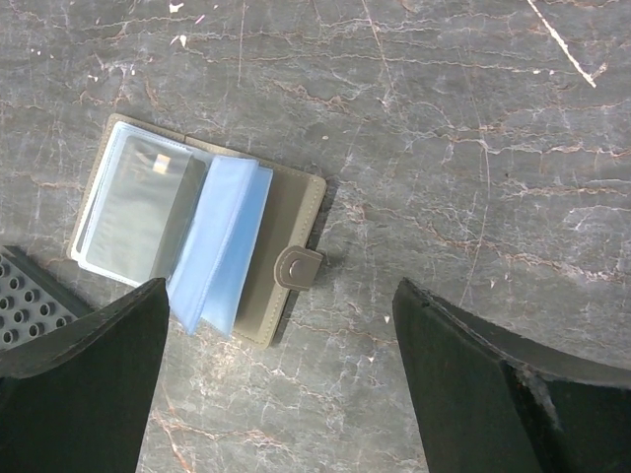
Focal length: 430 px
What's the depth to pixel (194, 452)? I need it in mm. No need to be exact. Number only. 257
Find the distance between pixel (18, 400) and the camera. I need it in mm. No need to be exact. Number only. 61
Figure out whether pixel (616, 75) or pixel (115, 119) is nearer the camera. pixel (616, 75)
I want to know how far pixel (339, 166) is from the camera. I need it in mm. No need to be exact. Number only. 249
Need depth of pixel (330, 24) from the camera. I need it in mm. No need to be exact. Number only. 256
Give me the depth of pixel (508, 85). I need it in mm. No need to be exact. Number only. 232
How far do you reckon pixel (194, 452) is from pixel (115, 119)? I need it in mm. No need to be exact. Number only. 224
